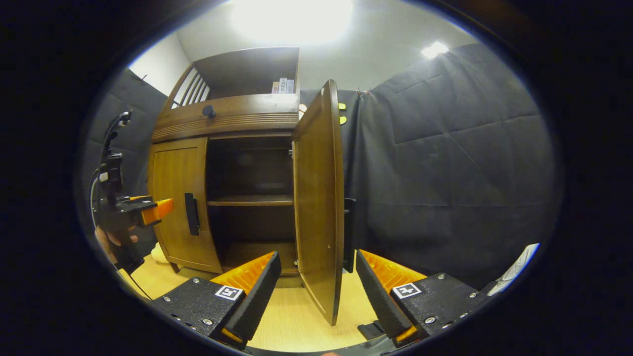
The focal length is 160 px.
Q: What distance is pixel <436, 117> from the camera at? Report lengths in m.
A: 0.543 meters, roughly.
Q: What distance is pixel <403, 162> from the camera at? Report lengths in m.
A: 0.742 meters, roughly.
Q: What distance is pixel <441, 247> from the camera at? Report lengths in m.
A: 0.475 meters, roughly.
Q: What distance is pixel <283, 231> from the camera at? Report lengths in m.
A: 0.811 meters, roughly.
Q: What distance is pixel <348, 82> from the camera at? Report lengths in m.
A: 1.248 meters, roughly.
